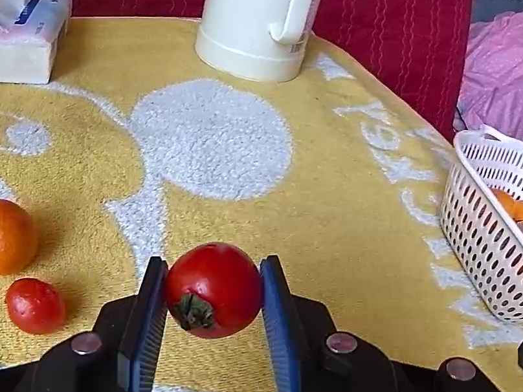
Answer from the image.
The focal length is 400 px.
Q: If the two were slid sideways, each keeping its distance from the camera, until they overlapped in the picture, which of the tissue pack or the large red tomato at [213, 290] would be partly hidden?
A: The tissue pack.
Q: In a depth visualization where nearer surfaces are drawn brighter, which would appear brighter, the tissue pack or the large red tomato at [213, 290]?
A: The large red tomato.
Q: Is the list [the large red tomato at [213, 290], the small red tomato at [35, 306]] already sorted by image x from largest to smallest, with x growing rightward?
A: Yes.
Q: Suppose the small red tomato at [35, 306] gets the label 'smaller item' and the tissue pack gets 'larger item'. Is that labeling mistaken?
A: No.
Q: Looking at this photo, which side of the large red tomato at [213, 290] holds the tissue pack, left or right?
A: Left.
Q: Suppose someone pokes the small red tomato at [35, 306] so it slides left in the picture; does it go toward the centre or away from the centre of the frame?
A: Away from the centre.
